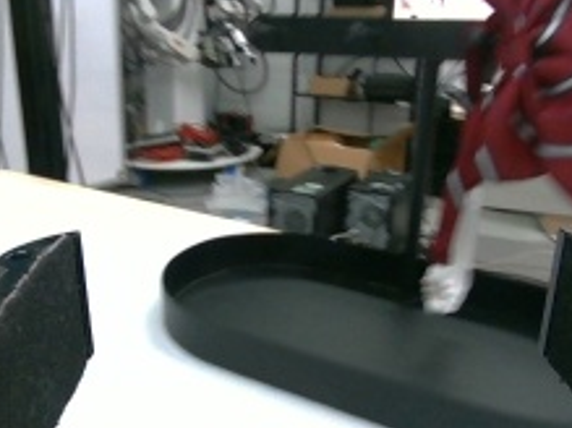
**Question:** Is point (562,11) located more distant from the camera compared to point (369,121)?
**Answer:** no

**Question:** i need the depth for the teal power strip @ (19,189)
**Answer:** not in the image

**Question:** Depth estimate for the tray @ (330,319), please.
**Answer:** 383 millimetres

